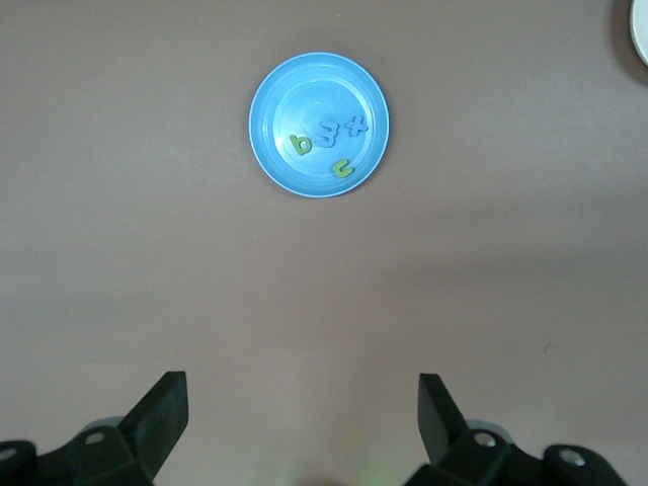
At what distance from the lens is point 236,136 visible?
1.928 feet

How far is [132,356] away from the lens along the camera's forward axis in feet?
2.168

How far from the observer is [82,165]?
60.5cm

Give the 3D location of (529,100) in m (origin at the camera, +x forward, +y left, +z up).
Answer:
(0.561, -0.291, 0.211)

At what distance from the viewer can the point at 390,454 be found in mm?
673

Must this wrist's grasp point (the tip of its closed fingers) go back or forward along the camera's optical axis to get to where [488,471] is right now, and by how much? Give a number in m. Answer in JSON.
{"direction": "back", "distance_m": 0.073}

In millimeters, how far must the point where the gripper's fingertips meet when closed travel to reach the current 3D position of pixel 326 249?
453

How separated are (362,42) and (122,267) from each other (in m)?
0.509

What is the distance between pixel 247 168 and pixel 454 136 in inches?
12.24

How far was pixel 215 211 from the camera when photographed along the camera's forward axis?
61.0 cm

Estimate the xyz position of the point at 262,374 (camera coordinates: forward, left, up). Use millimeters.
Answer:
(657, 108, -212)

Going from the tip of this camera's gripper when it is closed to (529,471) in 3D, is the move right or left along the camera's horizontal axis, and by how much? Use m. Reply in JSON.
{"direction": "right", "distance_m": 0.062}

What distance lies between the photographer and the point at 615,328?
618mm

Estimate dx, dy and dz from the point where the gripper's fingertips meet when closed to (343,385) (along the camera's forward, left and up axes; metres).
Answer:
(0.490, -0.038, -0.168)

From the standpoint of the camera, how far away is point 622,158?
57.1cm

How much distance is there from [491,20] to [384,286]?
410mm

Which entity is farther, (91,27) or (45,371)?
(45,371)

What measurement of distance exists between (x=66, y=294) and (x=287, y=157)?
43.3 cm

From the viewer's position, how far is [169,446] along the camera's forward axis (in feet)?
0.437

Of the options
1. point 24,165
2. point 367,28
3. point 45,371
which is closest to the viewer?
point 367,28

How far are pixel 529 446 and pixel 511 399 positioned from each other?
9.3cm

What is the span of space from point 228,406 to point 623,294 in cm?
66.6

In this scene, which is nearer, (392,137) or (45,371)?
(392,137)

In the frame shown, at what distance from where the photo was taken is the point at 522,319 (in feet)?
2.037

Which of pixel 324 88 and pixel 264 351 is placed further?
pixel 264 351

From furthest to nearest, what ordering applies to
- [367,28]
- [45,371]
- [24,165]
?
[45,371], [24,165], [367,28]

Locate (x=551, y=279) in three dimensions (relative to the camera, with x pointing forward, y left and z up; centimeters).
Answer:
(60.8, -34.9, -5.1)
